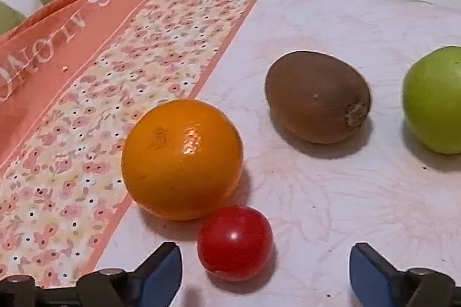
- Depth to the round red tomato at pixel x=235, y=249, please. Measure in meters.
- About 0.166 meters
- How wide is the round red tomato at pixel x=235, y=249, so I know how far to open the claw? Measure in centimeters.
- About 3.2 centimeters
